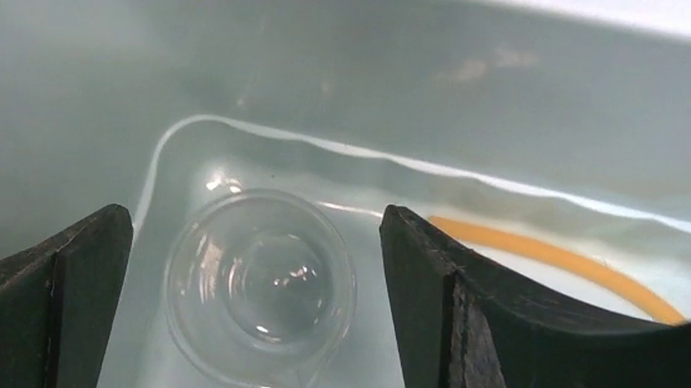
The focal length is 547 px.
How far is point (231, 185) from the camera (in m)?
0.234
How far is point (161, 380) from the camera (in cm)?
21.8
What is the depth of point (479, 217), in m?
0.222
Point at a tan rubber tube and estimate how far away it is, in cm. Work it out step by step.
Position in the image: (553, 253)
Endpoints: (448, 217), (680, 312)
Size in the image = √((680 - 448)² + (312 - 217)²) = 251 px
Physical size ≈ 9.5 cm
Distance = focal length · physical size / size in the image = 547 · 9.5 / 251 = 20.7 cm
